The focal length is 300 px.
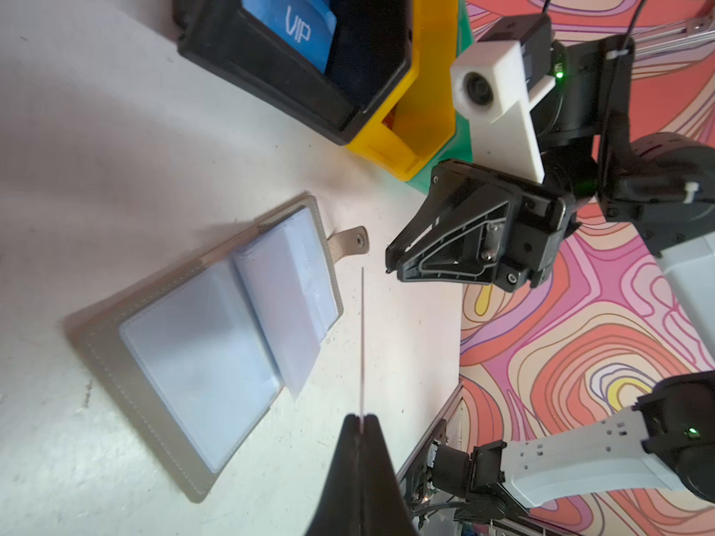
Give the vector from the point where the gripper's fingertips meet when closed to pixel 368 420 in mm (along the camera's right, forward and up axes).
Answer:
(4, -5, 7)

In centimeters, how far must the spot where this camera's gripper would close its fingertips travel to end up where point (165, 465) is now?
10.9

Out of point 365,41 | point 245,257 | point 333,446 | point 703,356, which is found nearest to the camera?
point 245,257

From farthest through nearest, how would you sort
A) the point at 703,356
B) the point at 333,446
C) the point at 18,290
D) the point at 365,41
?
the point at 703,356 → the point at 333,446 → the point at 365,41 → the point at 18,290

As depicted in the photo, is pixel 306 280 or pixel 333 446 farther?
pixel 333 446

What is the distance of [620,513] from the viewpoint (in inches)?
24.88

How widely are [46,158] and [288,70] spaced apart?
105 mm

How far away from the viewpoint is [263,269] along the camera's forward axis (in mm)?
181

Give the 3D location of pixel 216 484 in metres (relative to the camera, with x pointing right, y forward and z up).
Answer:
(-0.081, 0.173, -0.116)

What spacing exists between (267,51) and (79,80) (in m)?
0.07

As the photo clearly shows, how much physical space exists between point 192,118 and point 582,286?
795 mm

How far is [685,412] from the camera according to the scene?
0.962 feet

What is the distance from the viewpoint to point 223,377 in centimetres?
16.6

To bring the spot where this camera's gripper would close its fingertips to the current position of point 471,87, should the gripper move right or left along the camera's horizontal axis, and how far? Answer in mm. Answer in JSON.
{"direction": "right", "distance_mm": 66}

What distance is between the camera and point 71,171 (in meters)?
0.11

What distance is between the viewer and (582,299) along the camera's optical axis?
672 mm

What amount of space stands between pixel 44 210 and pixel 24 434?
74 millimetres

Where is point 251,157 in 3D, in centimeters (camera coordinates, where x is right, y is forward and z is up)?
(-6.4, 18.2, 6.3)

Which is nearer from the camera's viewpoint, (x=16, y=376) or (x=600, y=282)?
(x=16, y=376)

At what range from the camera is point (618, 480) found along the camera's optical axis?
1.088ft

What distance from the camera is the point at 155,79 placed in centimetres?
13.4

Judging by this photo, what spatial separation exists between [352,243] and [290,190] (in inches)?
2.56

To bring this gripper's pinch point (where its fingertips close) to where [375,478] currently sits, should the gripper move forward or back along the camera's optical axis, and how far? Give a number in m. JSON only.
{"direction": "back", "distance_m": 0.026}

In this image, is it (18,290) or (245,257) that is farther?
(245,257)

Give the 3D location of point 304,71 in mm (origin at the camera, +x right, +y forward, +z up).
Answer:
(-28, 158, 97)

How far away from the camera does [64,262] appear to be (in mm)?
112

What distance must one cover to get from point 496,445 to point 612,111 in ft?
1.40
